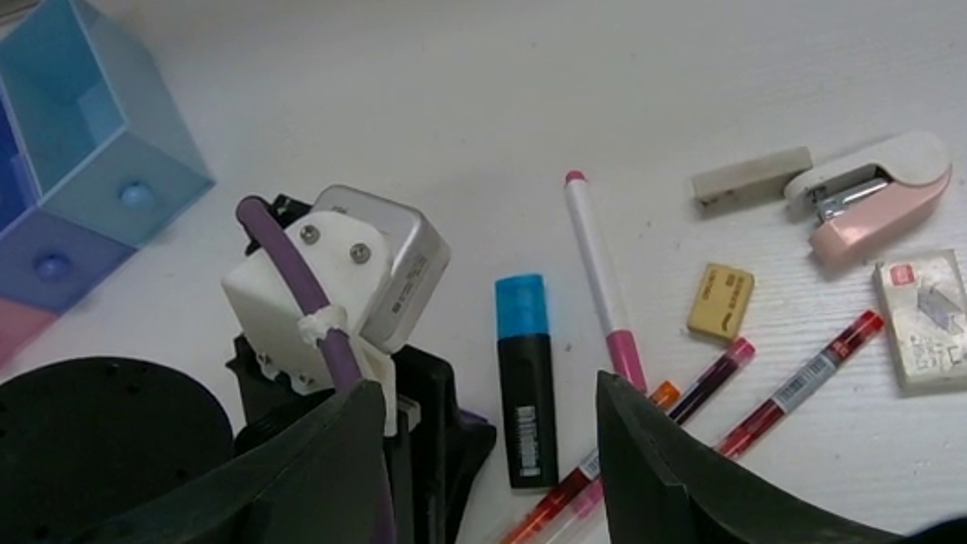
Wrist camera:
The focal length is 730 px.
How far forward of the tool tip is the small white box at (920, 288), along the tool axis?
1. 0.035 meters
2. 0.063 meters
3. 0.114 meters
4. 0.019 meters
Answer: 3
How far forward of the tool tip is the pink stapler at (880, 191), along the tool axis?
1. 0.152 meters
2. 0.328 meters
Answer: 1
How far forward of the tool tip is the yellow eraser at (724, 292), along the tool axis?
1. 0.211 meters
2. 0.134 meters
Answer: 2
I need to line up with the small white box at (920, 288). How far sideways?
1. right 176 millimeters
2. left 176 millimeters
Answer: 1
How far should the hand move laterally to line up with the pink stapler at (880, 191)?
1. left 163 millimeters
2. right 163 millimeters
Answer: 2
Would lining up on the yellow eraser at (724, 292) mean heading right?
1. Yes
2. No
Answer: 1
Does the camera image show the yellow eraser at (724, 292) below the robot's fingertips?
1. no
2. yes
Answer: 1
